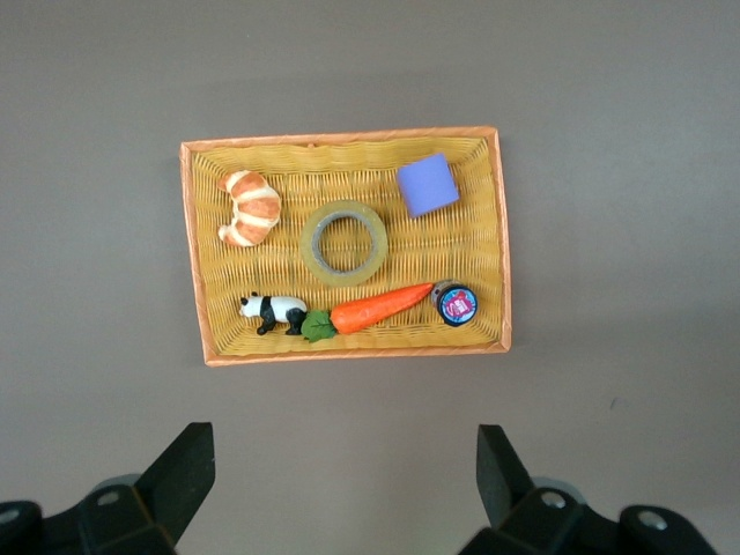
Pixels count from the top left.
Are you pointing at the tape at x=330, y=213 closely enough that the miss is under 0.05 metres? no
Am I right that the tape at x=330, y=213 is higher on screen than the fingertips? yes
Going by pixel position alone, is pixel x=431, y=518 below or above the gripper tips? below
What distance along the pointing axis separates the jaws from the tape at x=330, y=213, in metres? approximately 0.423 metres
